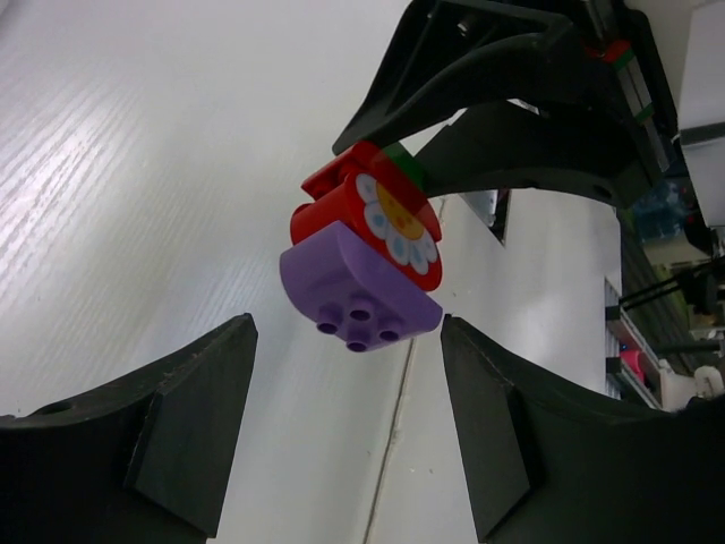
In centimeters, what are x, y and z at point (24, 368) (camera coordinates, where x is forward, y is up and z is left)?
(20.9, -4.6, 16.3)

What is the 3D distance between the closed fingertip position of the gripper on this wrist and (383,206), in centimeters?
5.6

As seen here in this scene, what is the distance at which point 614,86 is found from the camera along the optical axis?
13.1 centimetres

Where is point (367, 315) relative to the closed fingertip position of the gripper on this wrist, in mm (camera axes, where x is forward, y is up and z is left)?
(12, 3, -7)

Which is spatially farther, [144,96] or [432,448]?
[432,448]

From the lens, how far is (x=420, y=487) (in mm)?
388

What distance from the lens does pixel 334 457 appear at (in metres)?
0.33

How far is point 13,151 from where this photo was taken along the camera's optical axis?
0.724ft

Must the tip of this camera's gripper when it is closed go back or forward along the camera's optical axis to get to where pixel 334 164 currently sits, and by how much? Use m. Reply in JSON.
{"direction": "forward", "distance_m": 0.034}

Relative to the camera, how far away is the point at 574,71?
0.13 m

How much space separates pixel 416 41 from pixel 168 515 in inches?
7.75

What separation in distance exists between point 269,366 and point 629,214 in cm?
497.9

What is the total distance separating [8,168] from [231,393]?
0.615ft

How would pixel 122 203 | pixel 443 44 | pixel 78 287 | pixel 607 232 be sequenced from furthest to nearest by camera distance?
pixel 607 232 → pixel 122 203 → pixel 78 287 → pixel 443 44

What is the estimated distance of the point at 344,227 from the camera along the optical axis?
0.16 metres

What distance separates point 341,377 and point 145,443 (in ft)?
0.91

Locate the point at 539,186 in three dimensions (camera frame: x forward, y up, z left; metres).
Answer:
(0.189, 0.037, -0.074)

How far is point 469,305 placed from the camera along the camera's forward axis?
1.628 feet

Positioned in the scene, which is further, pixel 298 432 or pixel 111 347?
pixel 298 432

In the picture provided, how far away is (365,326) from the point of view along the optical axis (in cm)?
16.6

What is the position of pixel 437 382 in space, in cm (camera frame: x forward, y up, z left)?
(43.1, -10.7, -6.9)

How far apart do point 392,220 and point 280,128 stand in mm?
208

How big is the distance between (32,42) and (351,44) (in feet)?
0.91

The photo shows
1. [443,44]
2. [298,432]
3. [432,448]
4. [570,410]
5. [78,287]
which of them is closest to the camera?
[570,410]

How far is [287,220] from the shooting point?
13.35 inches

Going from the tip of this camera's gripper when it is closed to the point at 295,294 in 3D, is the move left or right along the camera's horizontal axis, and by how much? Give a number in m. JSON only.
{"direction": "left", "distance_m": 0.019}
